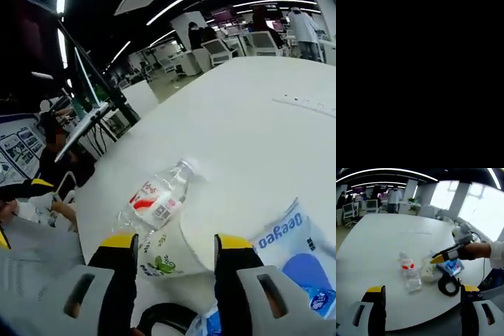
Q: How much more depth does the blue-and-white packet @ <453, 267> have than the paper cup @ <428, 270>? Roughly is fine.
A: Approx. 93 mm.
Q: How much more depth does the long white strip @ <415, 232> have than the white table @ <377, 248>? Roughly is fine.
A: Approx. 255 mm.
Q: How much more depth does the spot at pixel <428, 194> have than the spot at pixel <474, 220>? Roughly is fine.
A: Approx. 2232 mm.
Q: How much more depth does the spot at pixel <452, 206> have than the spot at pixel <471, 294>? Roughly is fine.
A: Approx. 2597 mm.
